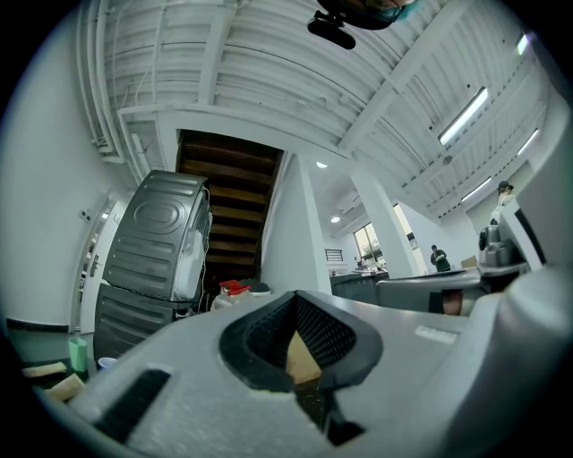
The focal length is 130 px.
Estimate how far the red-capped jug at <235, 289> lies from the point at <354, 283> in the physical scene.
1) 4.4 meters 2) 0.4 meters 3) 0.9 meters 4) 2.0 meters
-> 3
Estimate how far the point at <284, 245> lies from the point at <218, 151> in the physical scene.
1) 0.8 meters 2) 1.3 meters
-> 2
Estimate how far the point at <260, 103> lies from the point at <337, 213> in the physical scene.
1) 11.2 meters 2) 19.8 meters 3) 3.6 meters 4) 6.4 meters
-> 4
